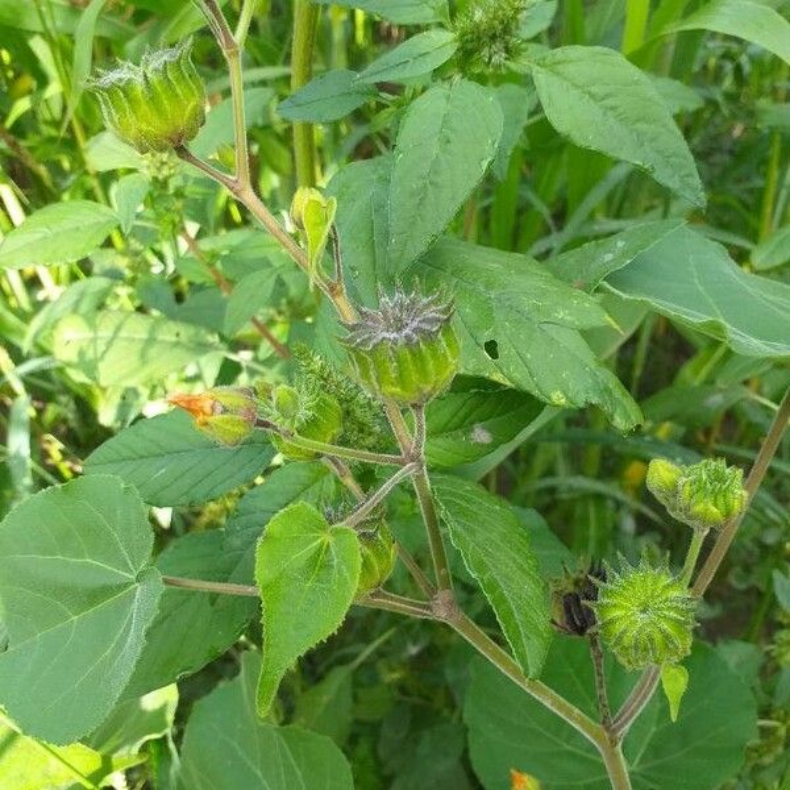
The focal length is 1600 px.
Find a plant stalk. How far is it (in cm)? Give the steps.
Pixel: (212, 586)
Edge pixels: (162, 579), (260, 593)
Apparent size = √((260 − 162)² + (593 − 579)²) = 99 px
Physical size ≈ 1.9 cm
Distance = focal length × physical size / apparent size = 1600 × 1.9 / 99 = 30.7 cm
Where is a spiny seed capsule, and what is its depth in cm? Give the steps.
Pixel: (406, 348)
Edge pixels: (371, 393), (441, 298)
Apparent size = √((441 − 371)² + (393 − 298)²) = 118 px
Physical size ≈ 2.1 cm
Distance = focal length × physical size / apparent size = 1600 × 2.1 / 118 = 28.5 cm
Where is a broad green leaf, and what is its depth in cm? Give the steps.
Pixel: (527, 328)
Edge pixels: (432, 249), (635, 423)
Apparent size = √((635 − 432)² + (423 − 249)²) = 267 px
Physical size ≈ 5.4 cm
Distance = focal length × physical size / apparent size = 1600 × 5.4 / 267 = 32.4 cm
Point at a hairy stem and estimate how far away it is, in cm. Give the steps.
Pixel: (751, 491)
Edge pixels: (698, 594), (788, 391)
Apparent size = √((788 − 698)² + (594 − 391)²) = 222 px
Physical size ≈ 4.7 cm
Distance = focal length × physical size / apparent size = 1600 × 4.7 / 222 = 33.9 cm
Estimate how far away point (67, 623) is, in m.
0.317
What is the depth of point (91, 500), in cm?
32.3
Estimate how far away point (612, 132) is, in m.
0.328
